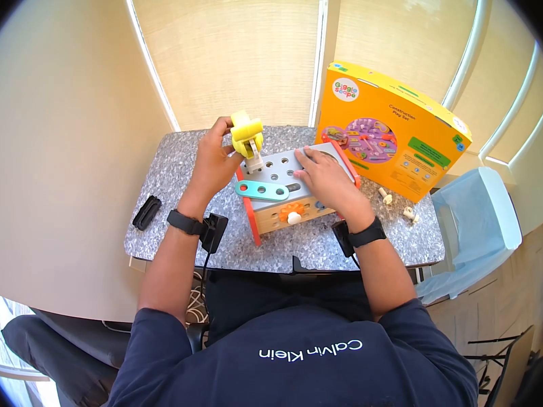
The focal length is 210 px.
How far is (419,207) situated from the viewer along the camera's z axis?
54.5 centimetres

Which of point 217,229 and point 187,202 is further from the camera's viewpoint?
point 217,229

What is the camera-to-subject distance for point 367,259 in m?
0.321

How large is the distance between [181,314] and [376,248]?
357mm

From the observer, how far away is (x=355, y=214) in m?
0.307

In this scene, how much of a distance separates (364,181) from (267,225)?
13.80 inches

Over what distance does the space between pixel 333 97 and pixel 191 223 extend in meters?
0.419

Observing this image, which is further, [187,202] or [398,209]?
[398,209]

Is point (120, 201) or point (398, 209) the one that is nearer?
point (398, 209)

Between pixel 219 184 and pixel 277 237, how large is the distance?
241 mm

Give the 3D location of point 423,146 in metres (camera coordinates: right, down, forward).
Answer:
(0.376, -0.141, 0.400)

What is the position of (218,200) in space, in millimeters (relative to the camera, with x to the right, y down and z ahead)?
(-146, -8, 564)

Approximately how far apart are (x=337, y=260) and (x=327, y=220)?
113mm

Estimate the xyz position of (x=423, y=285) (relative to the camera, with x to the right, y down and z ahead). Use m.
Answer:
(0.866, 0.453, 0.874)

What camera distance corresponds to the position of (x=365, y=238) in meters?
0.309

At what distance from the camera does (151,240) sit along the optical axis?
0.501 meters

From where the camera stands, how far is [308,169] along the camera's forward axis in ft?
1.257

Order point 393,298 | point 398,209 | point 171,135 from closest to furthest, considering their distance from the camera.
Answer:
point 393,298, point 398,209, point 171,135

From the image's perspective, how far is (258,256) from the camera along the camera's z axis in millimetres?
488

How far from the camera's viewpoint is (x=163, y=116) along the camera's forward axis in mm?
939

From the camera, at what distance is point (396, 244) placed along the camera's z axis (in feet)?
1.621

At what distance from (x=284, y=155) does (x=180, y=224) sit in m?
0.258

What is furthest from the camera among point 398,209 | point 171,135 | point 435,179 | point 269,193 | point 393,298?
point 171,135
